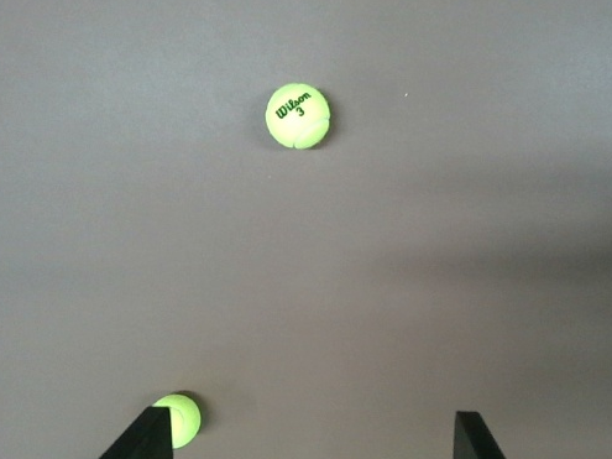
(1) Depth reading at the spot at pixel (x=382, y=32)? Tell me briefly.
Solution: Approximately 536 mm.
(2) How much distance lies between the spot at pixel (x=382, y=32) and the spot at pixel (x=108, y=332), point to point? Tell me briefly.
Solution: Just about 507 mm.
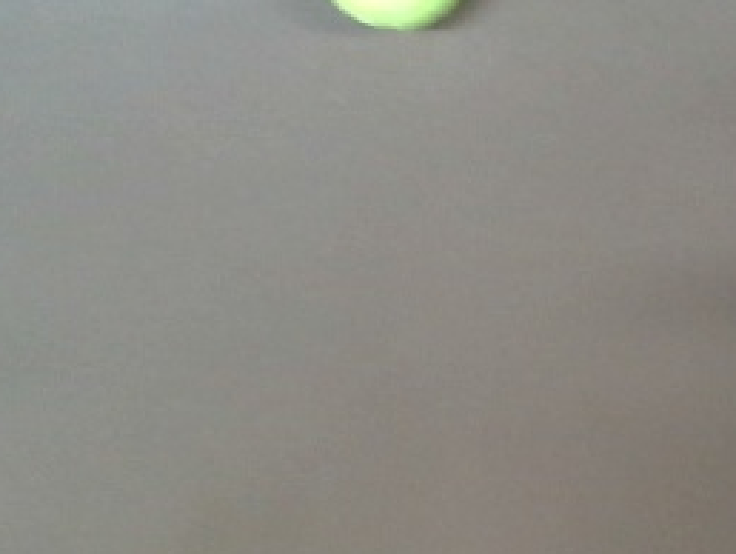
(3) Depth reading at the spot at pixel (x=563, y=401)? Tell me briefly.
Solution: Approximately 604 mm.
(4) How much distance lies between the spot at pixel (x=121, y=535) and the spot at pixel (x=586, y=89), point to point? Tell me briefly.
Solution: Just about 369 mm.
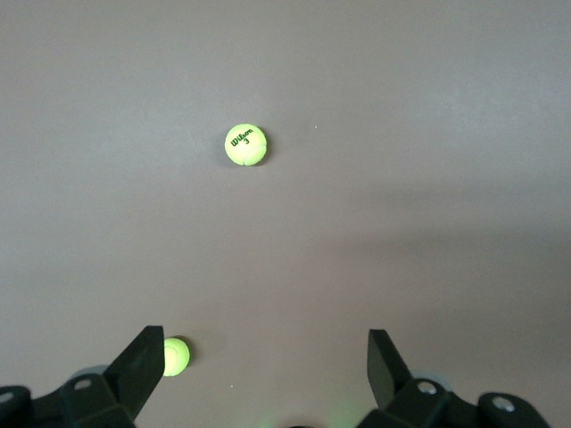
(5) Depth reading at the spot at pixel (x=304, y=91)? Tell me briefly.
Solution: Approximately 595 mm.
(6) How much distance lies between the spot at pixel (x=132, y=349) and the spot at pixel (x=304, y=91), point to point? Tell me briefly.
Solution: Just about 547 mm.
